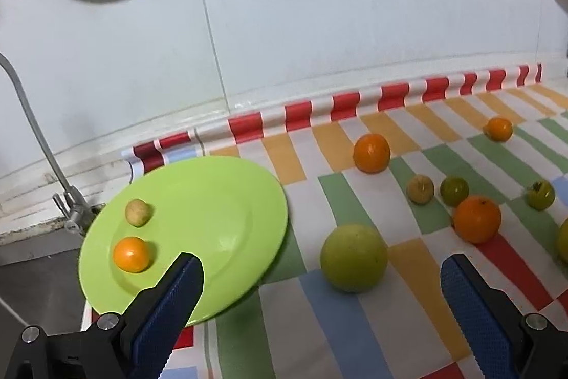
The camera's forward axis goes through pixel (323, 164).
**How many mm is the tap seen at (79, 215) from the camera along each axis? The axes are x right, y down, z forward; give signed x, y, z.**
-292, 55, 293

